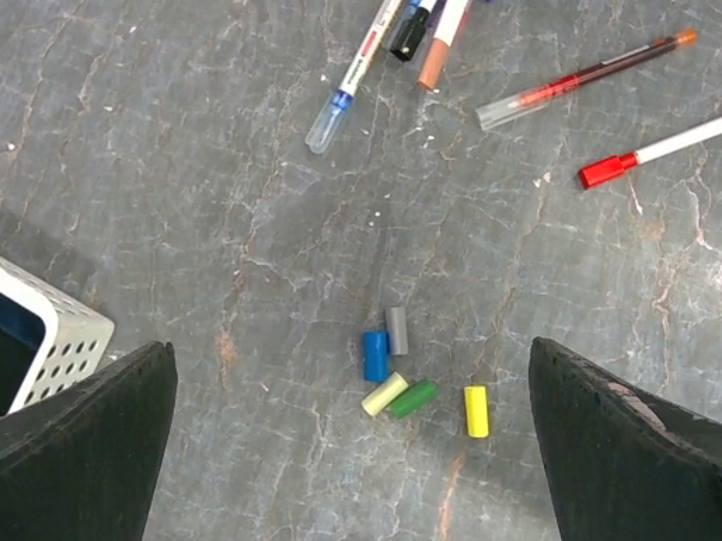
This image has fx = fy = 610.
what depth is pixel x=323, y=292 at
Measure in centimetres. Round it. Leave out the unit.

40

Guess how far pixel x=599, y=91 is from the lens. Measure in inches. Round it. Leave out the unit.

15

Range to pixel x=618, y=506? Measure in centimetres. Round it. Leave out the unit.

10

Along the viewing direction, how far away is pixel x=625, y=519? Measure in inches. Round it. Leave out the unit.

4

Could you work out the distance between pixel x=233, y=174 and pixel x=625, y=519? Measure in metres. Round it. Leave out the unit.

0.36

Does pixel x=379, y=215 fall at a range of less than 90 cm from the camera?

yep

